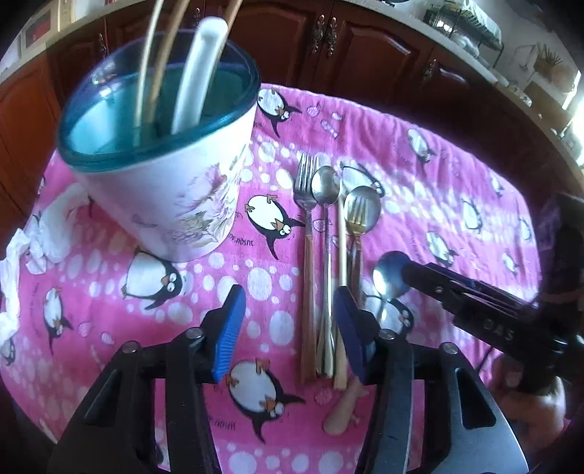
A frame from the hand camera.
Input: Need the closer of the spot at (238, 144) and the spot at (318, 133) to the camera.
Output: the spot at (238, 144)
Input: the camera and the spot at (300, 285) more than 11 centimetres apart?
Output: yes
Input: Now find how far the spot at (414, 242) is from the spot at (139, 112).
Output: 26.6 centimetres
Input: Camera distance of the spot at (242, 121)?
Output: 8.9 centimetres
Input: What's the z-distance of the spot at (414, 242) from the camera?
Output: 20.7 centimetres
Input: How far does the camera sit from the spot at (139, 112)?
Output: 11.1 centimetres
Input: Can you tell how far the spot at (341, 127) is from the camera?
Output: 23.0 centimetres
